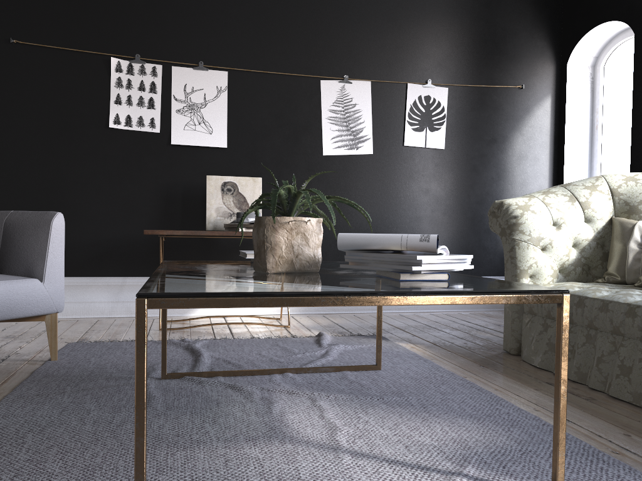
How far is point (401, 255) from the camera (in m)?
1.782
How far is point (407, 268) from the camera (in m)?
1.837
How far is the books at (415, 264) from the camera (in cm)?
181.6
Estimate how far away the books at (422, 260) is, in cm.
179.7
